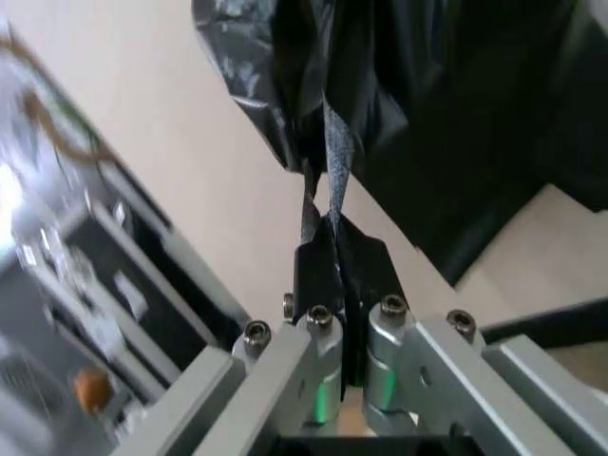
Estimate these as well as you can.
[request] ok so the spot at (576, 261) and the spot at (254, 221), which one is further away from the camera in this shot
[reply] the spot at (254, 221)
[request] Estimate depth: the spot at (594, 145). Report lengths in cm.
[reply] ~25.7 centimeters
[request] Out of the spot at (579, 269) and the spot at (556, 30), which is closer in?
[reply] the spot at (556, 30)
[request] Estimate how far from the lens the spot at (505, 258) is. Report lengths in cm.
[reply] ~39.6 centimeters
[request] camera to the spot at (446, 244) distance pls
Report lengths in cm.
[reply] ~34.5 centimeters
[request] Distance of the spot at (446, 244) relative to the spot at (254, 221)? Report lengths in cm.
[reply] ~34.7 centimeters
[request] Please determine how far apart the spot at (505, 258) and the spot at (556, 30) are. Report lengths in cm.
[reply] ~21.9 centimeters
